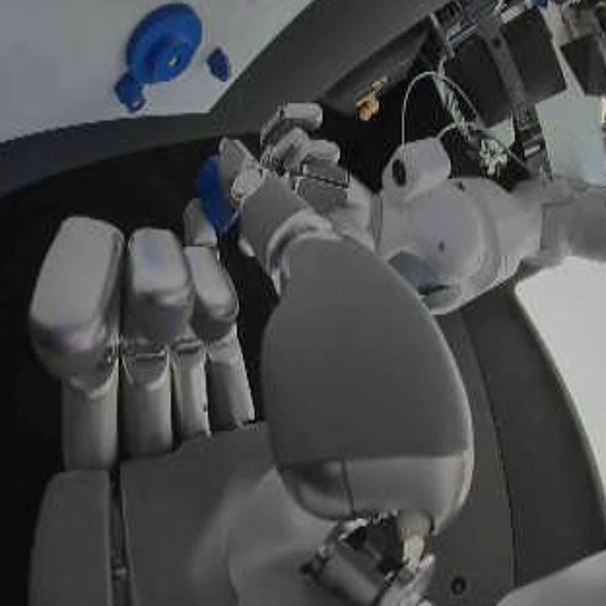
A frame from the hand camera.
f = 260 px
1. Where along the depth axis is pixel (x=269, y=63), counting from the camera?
11.5 in
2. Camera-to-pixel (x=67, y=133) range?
5.5 in
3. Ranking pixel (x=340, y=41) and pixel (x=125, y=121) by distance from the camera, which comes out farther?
pixel (x=340, y=41)
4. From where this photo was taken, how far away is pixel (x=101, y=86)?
5.1 in
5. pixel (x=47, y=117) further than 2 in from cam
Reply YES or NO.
YES
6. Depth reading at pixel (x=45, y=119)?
4.2 in
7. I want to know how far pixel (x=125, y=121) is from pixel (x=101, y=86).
2.7 in
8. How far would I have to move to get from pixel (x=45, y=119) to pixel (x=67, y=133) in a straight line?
1.4 in
